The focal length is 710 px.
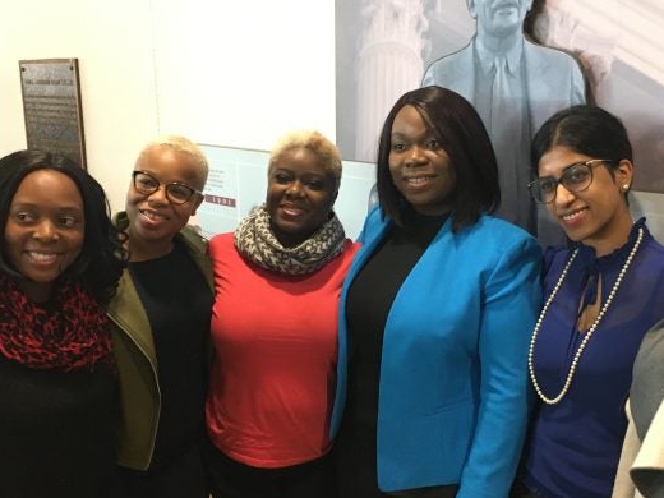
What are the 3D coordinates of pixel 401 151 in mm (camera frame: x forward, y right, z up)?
(1593, 157, 219)

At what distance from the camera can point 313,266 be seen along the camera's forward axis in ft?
5.67

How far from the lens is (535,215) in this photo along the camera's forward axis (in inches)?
68.7

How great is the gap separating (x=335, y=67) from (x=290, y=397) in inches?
44.4

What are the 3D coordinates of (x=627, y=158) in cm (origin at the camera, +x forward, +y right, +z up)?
(139, 59, 18)

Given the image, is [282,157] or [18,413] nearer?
[18,413]

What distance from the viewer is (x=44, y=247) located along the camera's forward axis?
1.36 meters

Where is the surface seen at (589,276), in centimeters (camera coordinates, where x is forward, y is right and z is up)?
(139, 52, -5)

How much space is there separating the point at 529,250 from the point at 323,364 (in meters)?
0.56

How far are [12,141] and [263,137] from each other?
8.99 ft

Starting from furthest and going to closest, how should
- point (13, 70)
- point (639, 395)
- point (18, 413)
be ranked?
1. point (13, 70)
2. point (18, 413)
3. point (639, 395)

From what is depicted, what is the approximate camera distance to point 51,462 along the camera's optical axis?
1390 mm

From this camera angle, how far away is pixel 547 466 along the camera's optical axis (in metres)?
1.39

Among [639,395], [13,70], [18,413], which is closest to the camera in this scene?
[639,395]

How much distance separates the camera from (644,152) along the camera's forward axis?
1488 millimetres

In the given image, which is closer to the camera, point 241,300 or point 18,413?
point 18,413

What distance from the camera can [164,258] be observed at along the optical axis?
1731 millimetres

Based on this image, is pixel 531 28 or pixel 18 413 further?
pixel 531 28

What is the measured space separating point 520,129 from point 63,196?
106 centimetres

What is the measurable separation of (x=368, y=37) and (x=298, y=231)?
737 millimetres

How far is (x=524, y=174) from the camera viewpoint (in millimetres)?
1757

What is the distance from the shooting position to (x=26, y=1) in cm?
417

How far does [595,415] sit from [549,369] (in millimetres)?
124
